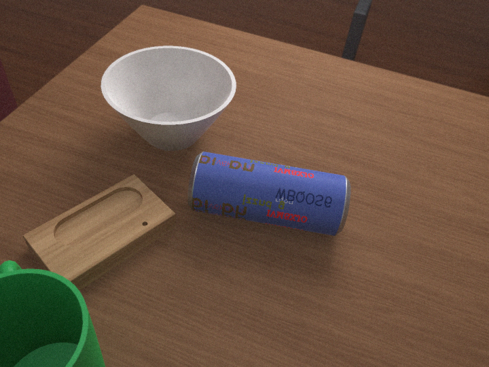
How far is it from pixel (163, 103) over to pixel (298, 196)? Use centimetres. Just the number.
20.4
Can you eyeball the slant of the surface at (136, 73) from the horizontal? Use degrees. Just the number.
63
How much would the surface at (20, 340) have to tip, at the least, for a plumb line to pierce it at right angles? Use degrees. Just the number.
88
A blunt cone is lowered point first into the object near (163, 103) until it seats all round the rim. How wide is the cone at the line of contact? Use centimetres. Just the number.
12.0
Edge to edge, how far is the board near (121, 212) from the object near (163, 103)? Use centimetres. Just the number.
3.9
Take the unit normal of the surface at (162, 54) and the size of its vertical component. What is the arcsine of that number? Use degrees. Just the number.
24
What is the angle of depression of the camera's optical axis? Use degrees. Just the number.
47
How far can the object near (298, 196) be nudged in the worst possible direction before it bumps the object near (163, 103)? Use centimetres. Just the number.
2.5
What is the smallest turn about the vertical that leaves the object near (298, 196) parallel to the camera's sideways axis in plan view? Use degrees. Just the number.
9
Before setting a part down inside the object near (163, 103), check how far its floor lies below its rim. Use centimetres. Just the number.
5.9
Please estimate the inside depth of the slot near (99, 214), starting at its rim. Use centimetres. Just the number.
0.5
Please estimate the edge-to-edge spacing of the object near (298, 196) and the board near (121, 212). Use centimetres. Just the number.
1.4
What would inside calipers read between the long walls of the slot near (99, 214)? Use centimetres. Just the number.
3.0
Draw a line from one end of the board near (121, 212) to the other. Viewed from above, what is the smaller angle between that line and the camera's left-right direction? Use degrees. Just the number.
44
